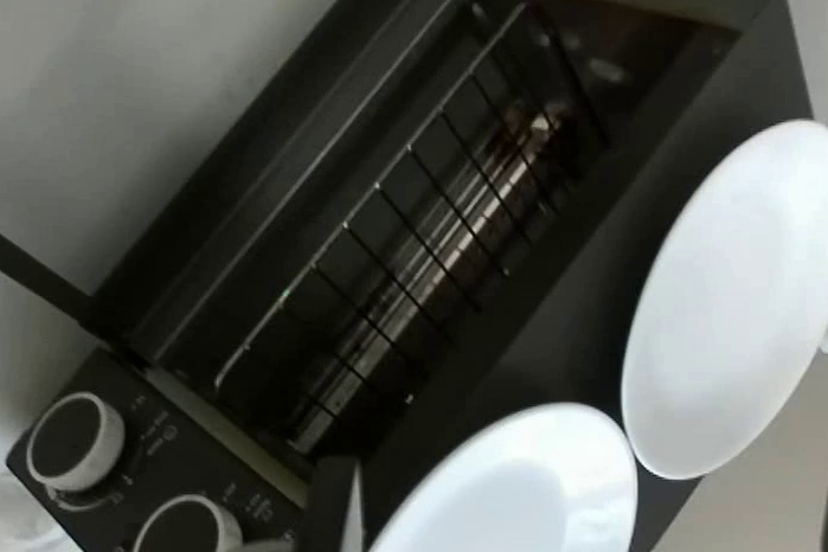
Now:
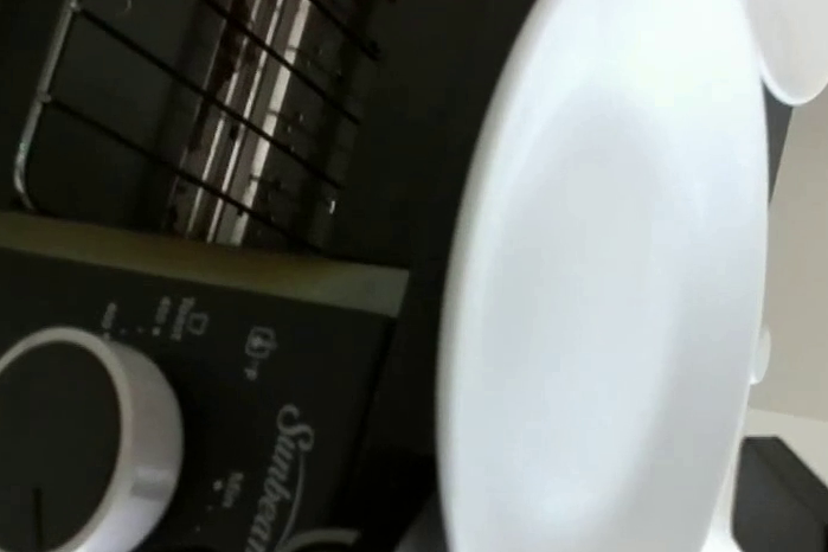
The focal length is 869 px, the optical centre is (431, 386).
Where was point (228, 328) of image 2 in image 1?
[277, 522]
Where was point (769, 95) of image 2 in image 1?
[663, 467]
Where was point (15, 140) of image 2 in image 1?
[223, 361]
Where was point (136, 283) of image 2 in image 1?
[248, 479]
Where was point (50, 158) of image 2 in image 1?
[236, 374]
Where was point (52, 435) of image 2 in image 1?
[183, 545]
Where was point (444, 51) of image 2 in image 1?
[423, 436]
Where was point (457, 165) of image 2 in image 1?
[405, 494]
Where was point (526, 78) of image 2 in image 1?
[433, 482]
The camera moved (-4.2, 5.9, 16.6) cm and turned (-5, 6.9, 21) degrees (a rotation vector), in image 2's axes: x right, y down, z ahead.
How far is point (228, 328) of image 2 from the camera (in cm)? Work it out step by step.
In image 1: (277, 522)
Lens distortion: small
Corrected for the turn = (277, 522) rotated by (5, -6.9, -21) degrees = (218, 515)
Disparity in y = 515 - 328 = 187 px
Pixels from centre = 515 - 386 = 129 px
Depth = (focal length × move down - pixels from centre × move ahead) / disparity = (869 × 5.9 - 129 × 16.6) / 187 = (5127.1 - 2141.4) / 187 = 2985.7 / 187 = 16.0 cm
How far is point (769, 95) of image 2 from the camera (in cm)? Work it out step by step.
In image 1: (663, 467)
Lens distortion: small
Corrected for the turn = (663, 467) rotated by (5, -6.9, -21) degrees = (556, 324)
Disparity in y = 324 - 95 = 229 px
Pixels from centre = 324 - 386 = -62 px
Depth = (focal length × move down - pixels from centre × move ahead) / disparity = (869 × 5.9 - (-62) × 16.6) / 229 = (5127.1 - (-1029.2)) / 229 = 6156.3 / 229 = 26.9 cm
